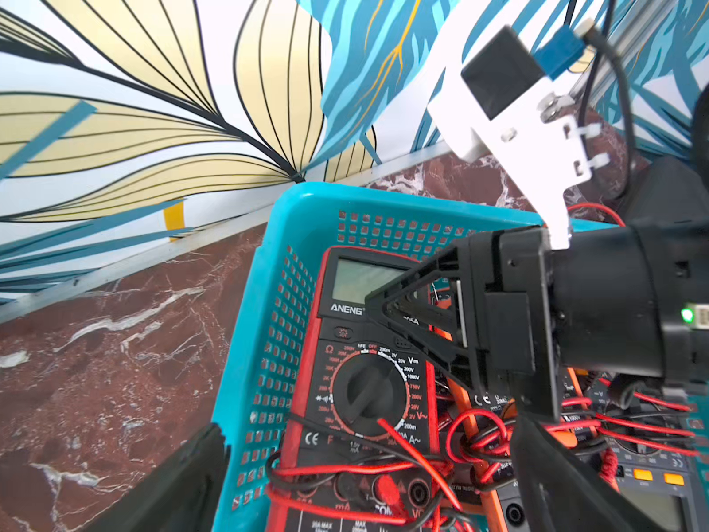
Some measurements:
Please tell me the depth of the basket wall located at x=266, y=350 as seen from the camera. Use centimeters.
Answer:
Roughly 21.2 cm.
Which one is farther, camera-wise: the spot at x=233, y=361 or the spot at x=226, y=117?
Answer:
The spot at x=226, y=117 is further.
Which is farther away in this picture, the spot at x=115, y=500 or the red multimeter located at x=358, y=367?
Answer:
The spot at x=115, y=500 is further away.
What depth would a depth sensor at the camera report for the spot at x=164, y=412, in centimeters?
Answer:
Maybe 27.3 cm.
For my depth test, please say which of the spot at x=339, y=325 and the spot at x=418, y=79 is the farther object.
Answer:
The spot at x=418, y=79 is further away.
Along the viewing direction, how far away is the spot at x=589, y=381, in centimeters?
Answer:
Looks like 20.7 cm.
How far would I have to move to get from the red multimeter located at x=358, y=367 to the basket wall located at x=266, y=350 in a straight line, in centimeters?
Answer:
I get 7.1 cm.
